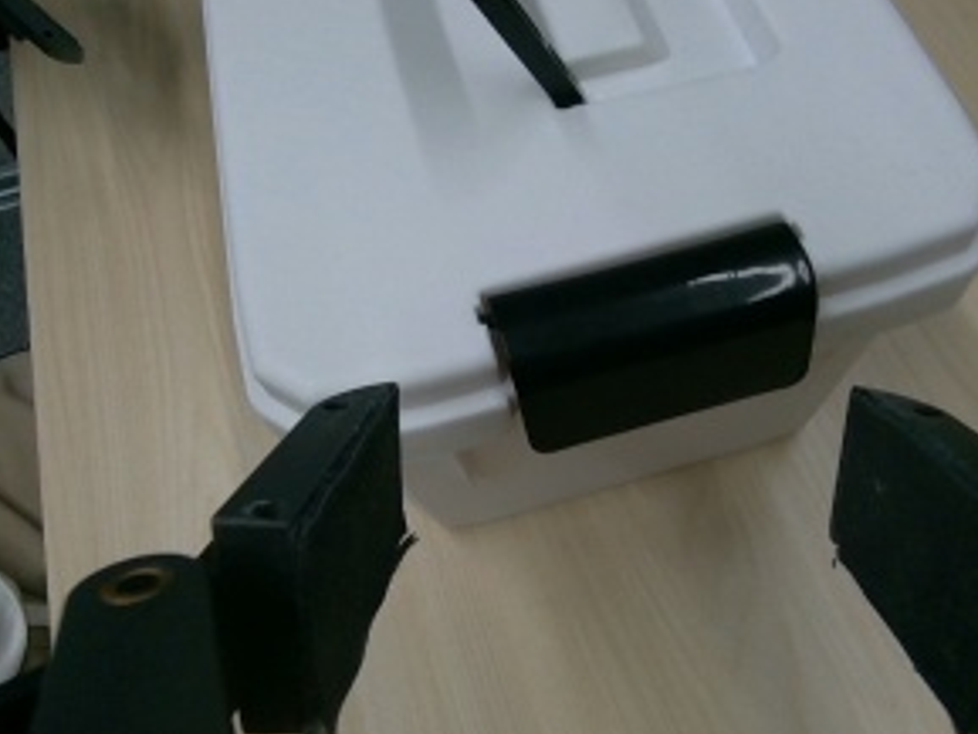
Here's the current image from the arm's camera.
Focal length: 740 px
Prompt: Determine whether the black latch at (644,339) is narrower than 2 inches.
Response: Yep

